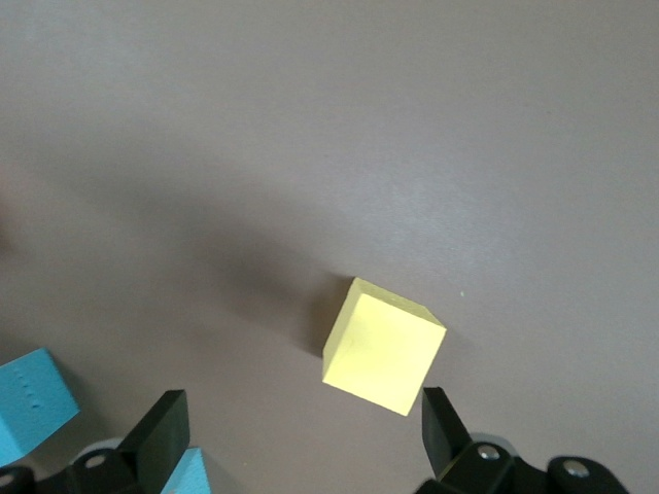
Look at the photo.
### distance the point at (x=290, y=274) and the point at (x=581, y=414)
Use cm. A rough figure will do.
26cm

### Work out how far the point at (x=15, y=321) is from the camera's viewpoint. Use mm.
305mm

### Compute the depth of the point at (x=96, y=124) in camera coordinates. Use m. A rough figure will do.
0.29m

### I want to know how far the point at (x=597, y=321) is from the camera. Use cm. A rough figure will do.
31cm

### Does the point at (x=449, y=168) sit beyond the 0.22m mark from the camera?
yes

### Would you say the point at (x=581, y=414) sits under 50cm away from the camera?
yes

